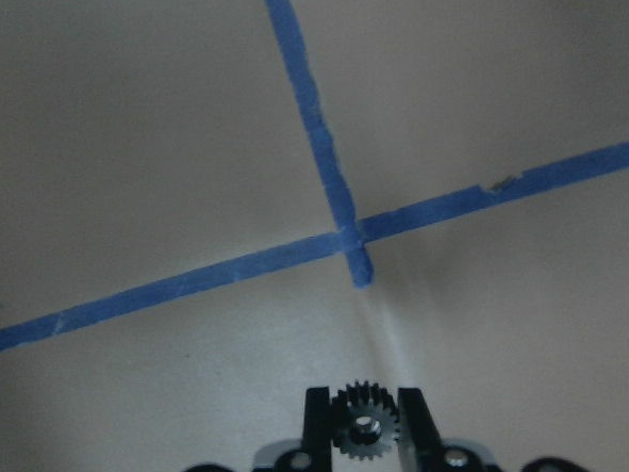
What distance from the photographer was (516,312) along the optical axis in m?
0.201

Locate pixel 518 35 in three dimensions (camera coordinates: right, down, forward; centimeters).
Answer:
(7.6, -7.5, 18.4)

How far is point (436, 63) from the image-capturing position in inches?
7.44

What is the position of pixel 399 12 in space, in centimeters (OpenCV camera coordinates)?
(3.2, -8.5, 18.8)

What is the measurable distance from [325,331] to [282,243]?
4.2cm

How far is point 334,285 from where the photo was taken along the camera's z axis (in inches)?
8.20

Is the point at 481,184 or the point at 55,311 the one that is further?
the point at 55,311

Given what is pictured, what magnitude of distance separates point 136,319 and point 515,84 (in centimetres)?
18.6

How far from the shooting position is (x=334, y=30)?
0.192m

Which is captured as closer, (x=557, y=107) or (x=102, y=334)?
(x=557, y=107)

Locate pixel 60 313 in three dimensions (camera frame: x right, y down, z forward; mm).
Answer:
(-115, 35, 227)

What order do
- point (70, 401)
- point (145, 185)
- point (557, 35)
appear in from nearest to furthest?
1. point (557, 35)
2. point (145, 185)
3. point (70, 401)

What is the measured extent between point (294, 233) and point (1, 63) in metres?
0.143

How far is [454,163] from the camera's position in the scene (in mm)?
194

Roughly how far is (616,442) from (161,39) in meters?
0.252

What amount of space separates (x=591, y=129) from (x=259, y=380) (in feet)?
0.559

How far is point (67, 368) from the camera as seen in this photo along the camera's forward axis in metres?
0.231

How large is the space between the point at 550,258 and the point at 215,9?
16.5cm

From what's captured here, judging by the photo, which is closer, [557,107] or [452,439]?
[557,107]

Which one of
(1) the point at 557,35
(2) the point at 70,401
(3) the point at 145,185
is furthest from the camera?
(2) the point at 70,401

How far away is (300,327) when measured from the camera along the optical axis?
0.213 m

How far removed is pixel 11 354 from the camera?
23.4cm

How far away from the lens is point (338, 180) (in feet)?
0.659
